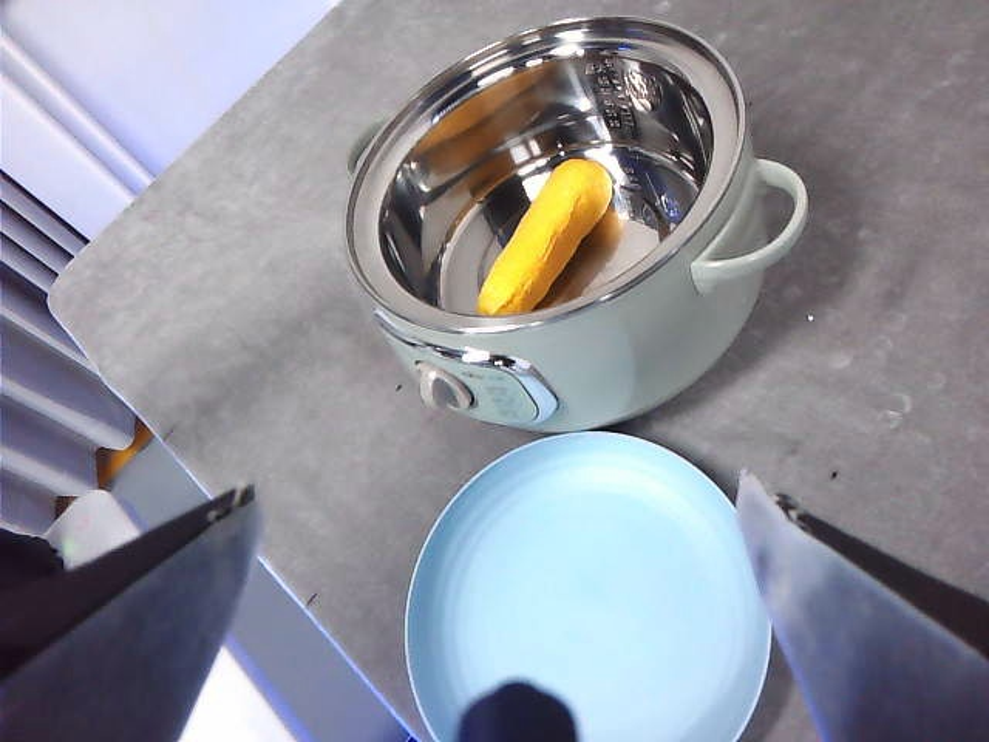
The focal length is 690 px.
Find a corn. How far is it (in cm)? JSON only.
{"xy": [544, 235], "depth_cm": 43.4}
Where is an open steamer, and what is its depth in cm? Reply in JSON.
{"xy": [618, 364], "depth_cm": 37.5}
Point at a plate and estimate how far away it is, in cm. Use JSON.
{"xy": [465, 620], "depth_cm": 41.1}
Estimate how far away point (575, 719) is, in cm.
36.6
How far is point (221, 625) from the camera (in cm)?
11.3
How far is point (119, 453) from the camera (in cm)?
158.3
